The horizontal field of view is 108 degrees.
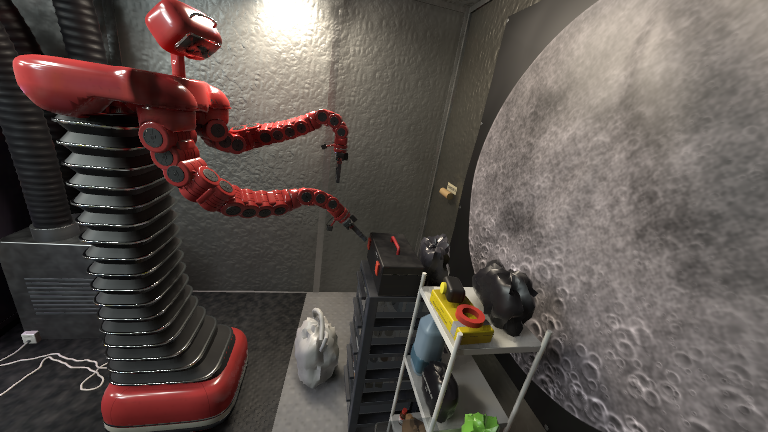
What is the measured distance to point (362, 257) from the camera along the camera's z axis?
236.0 centimetres

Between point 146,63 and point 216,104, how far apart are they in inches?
38.11

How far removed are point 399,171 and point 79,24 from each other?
6.056 ft

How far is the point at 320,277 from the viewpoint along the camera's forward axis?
92.42 inches

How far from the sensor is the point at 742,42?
602 millimetres

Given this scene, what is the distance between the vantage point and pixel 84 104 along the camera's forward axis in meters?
0.764

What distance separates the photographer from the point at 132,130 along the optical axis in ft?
3.015

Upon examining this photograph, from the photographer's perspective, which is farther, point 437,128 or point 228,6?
point 437,128

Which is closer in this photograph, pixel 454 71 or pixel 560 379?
pixel 560 379

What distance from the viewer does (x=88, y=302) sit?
5.178 ft

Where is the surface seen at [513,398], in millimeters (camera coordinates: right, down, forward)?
(558, 787, 1215)

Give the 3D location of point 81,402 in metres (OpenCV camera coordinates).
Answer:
(-1.432, 0.883, 1.335)

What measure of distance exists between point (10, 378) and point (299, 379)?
137.9 cm

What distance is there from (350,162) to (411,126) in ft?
1.684

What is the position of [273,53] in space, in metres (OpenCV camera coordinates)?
(-0.676, -0.994, 1.725)

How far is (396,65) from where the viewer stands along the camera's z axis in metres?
1.880

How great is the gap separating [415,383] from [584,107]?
3.877ft

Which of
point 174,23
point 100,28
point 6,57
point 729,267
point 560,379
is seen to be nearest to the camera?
point 729,267

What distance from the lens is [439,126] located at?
208.6cm

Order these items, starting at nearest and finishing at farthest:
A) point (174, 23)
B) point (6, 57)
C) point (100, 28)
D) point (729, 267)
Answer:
point (729, 267) → point (174, 23) → point (6, 57) → point (100, 28)

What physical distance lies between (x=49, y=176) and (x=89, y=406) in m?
1.120

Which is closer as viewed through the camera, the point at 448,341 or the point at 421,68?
the point at 448,341

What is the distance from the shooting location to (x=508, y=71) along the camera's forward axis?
1372mm
